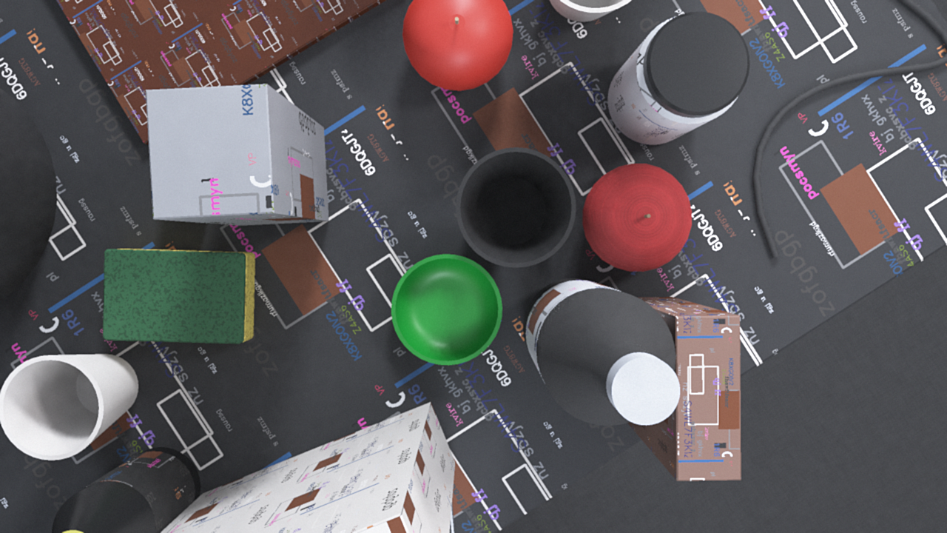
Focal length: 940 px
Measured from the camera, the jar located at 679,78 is 21.9 inches away.
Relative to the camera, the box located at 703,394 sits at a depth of 20.9 inches.
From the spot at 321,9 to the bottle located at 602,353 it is 14.7 inches.
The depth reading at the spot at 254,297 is 27.9 inches.
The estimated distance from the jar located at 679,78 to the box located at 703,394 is 7.4 inches.
